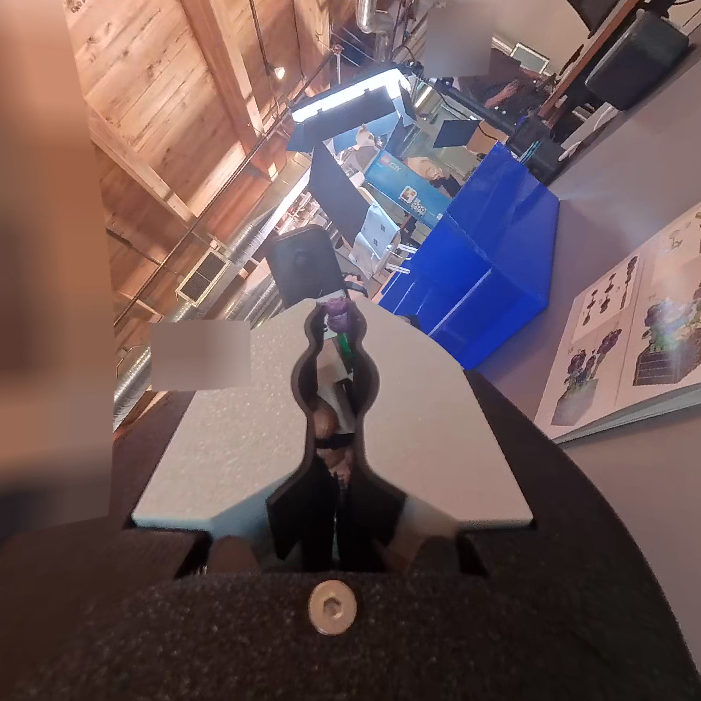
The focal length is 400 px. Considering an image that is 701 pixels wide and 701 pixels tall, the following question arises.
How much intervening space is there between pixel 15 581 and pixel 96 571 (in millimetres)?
11

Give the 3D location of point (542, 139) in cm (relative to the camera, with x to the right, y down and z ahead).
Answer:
(29.0, -32.4, 60.4)

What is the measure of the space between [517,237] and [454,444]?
302 millimetres

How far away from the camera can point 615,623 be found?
5.6 centimetres

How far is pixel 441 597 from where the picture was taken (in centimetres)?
5.3

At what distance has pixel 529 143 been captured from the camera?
0.645 metres

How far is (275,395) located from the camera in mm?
88

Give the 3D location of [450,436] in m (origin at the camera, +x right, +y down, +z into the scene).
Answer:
(0.019, 0.016, 0.081)

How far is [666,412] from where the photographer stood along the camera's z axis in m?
0.140

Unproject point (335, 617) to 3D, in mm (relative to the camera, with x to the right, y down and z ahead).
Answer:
(-2, 35, 55)

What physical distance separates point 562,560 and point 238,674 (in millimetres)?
46

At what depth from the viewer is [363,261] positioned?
4.975 ft

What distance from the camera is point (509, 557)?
62mm

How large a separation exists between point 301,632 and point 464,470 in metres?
0.038

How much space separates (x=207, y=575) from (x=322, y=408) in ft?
0.354

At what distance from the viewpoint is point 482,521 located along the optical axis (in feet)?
0.218

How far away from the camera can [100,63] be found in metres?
2.686

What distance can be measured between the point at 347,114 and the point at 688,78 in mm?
716
